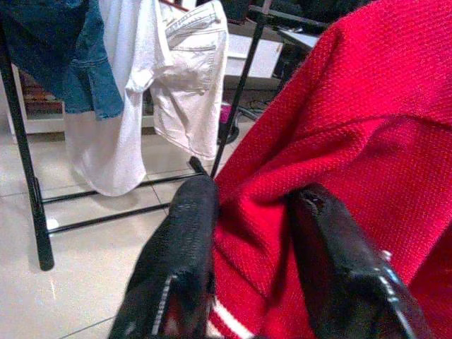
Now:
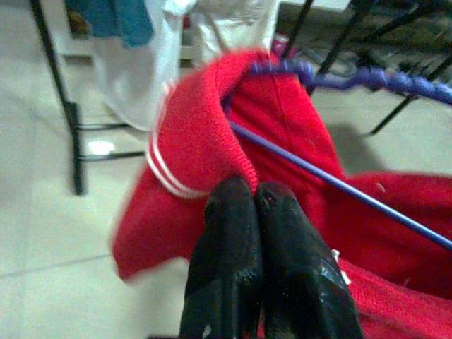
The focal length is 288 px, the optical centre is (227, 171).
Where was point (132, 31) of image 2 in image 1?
[104, 105]
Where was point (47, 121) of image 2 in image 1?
[6, 200]
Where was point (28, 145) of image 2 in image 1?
out of view
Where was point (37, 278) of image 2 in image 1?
out of view
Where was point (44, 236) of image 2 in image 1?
[7, 323]
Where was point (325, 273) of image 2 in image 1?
on the gripper
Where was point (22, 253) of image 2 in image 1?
out of view
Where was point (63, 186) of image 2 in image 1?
[28, 263]
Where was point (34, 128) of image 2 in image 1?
out of view
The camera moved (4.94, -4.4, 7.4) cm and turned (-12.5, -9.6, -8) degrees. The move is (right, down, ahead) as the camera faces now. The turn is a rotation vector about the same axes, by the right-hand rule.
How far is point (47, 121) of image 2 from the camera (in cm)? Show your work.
In image 1: (6, 200)
Lens distortion: small
Without the rotation = (6, 200) rotated by (12.5, 9.6, 8) degrees = (75, 112)
Disparity in x = 75 - 47 = 28 px
Pixels from centre = 75 - 227 = -152 px
Depth = (focal length * move right - pixels from centre * move ahead) / disparity = (288 * 4.94 - (-152) * 7.4) / 28 = (1422.72 - (-1124.8)) / 28 = 2547.52 / 28 = 91.0 cm
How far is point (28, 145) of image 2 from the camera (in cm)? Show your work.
In image 1: out of view, so can't triangulate
Depth by eye: about 86.7 cm
